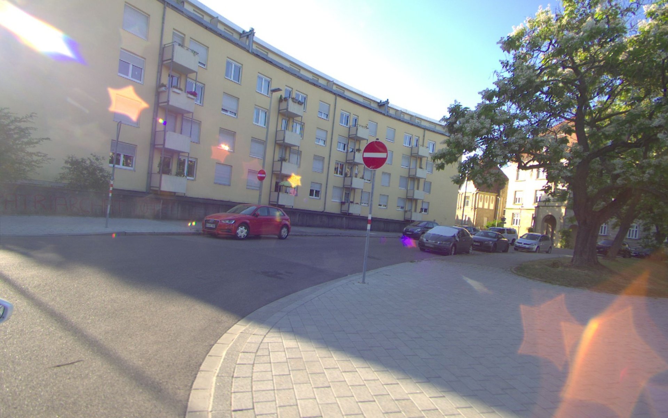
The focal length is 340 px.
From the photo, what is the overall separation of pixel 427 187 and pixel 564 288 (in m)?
40.3

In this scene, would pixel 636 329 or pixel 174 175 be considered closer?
pixel 636 329

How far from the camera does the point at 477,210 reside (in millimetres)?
72448

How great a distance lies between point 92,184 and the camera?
1805cm

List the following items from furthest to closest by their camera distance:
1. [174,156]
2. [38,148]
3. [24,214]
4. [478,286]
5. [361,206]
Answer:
[361,206] > [174,156] > [38,148] > [24,214] > [478,286]

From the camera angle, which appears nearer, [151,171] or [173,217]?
[173,217]

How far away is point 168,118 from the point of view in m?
24.4

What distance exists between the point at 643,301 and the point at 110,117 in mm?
25939

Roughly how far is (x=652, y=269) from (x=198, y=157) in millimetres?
32684

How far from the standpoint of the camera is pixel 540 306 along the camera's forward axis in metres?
6.68

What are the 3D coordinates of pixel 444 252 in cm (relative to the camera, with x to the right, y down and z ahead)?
(535, 159, 1682)

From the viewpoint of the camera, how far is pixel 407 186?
151 feet

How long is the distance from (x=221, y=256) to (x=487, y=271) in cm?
822

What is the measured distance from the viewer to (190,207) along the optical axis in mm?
17452

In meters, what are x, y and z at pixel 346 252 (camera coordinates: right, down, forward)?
(0.42, 1.25, 13.34)

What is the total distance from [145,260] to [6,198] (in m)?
7.83

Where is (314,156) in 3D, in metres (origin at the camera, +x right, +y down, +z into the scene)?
(-2.24, -6.24, 36.25)

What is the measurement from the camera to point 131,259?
7.23m

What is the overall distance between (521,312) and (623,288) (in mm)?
5842

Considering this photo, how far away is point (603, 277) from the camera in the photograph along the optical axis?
37.8 ft

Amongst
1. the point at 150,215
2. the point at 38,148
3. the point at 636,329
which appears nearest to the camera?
the point at 636,329

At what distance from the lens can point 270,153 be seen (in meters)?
31.9

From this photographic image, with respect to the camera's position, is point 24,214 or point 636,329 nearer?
point 636,329
